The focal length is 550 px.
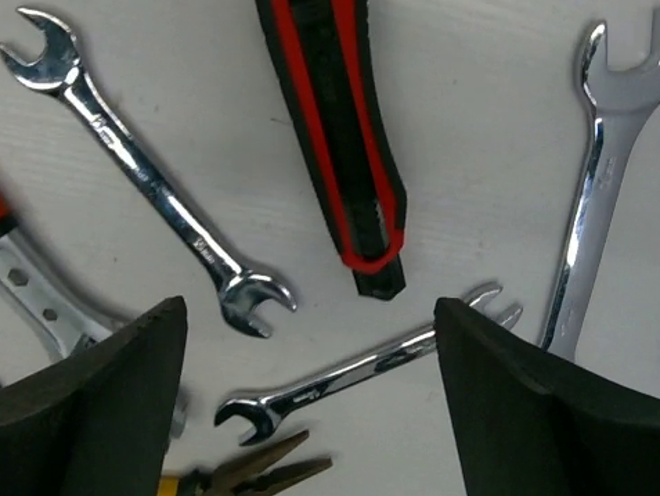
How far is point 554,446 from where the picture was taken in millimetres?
76

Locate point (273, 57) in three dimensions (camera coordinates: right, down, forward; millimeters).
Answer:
(-20, -66, 185)

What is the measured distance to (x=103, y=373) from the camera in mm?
91

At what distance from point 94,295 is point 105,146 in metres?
0.07

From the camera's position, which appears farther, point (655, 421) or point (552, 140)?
point (552, 140)

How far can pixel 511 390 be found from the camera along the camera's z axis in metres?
0.09

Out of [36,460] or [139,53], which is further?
[139,53]

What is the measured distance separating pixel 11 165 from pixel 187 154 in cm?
7.0

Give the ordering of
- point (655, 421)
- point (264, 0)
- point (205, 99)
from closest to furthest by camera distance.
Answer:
point (655, 421)
point (264, 0)
point (205, 99)

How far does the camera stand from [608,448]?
0.205 feet

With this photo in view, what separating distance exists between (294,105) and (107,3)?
0.07 meters

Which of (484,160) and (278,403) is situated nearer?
(484,160)

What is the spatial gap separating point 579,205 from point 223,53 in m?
0.15

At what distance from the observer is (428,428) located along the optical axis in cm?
26.8

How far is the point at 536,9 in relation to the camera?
0.19m

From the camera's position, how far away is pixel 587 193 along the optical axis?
21.7cm

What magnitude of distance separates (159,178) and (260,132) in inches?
1.74

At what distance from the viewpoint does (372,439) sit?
0.27 metres

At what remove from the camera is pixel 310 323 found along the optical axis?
0.24 meters

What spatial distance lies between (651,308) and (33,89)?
0.882 ft

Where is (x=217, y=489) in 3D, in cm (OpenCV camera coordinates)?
(-5.5, 11.8, 27.0)

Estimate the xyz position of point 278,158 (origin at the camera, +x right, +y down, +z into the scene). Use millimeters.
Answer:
(-20, -35, 210)

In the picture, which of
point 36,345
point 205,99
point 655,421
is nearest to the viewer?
point 655,421
